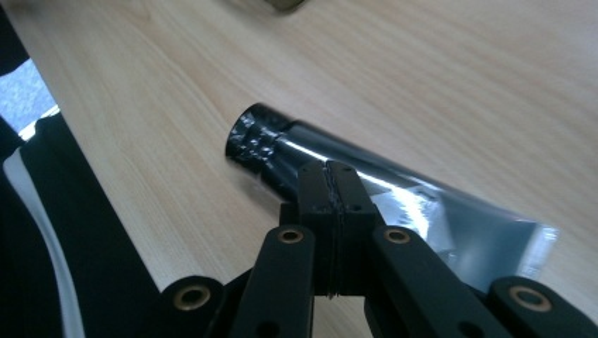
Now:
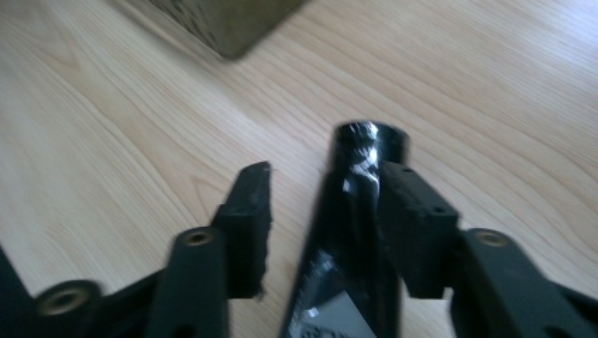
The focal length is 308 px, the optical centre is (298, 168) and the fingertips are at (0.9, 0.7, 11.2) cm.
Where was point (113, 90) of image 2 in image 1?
[179, 39]
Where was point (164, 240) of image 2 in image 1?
[215, 158]
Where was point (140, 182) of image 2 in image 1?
[197, 112]
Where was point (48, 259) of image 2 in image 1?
[121, 169]
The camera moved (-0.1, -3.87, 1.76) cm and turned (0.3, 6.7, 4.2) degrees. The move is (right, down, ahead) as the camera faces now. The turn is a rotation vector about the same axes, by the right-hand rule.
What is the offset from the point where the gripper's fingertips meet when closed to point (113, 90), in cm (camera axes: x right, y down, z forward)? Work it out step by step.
Match in image 1: (179, 39)
Lens distortion: small
Without the rotation = (179, 39) rotated by (-0.3, -6.7, -4.2) degrees = (126, 45)
Shift in y = 45 - 90 = -45 px
Pixels from centre = 45 - 168 = -123 px
Depth = (focal length * move down - pixels from centre * move ahead) / shift = (308 * (-3.87) - (-123) * 1.76) / (-45) = (-1191.96 - (-216.48)) / (-45) = -975.48 / (-45) = 21.7 cm
Right of the camera = (x - centre x) * depth / focal length = (113 - 298) * 21.7 / 308 = -13.0 cm
Down from the camera = (y - centre y) * depth / focal length = (90 - 168) * 21.7 / 308 = -5.5 cm
From the fingertips = (right, down, depth) - fingertips = (-13.0, -5.5, 21.7) - (0.9, 0.7, 11.2) = (-13.9, -6.2, 10.5) cm
Would closing now pinch that exact spot? no
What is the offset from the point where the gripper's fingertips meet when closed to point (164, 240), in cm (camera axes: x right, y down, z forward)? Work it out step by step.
Match in image 1: (215, 158)
Lens distortion: small
Without the rotation = (215, 158) rotated by (-0.3, -6.7, -4.2) degrees = (174, 167)
Shift in y = 167 - 240 = -73 px
Pixels from centre = 167 - 168 = -1 px
Depth = (focal length * move down - pixels from centre * move ahead) / shift = (308 * (-3.87) - (-1) * 1.76) / (-73) = (-1191.96 - (-1.76)) / (-73) = -1190.2 / (-73) = 16.3 cm
Right of the camera = (x - centre x) * depth / focal length = (164 - 298) * 16.3 / 308 = -7.1 cm
Down from the camera = (y - centre y) * depth / focal length = (240 - 168) * 16.3 / 308 = 3.8 cm
From the fingertips = (right, down, depth) - fingertips = (-7.1, 3.8, 16.3) - (0.9, 0.7, 11.2) = (-8.0, 3.1, 5.1) cm
Would closing now pinch that exact spot? no
